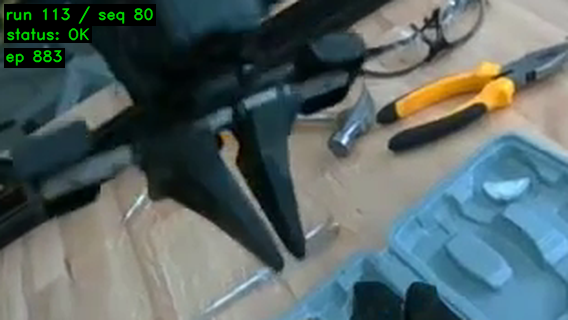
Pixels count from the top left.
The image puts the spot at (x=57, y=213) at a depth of 30.4 cm.
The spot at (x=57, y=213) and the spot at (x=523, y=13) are 43.9 cm apart.
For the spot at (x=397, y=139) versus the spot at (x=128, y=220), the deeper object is the spot at (x=128, y=220).
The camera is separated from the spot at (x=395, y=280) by 35.8 cm.
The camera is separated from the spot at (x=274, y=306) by 42.1 cm.
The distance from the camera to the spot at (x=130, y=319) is 47.6 cm.
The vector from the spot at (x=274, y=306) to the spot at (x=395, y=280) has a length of 10.3 cm.
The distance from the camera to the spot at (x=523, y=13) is 54.1 cm.
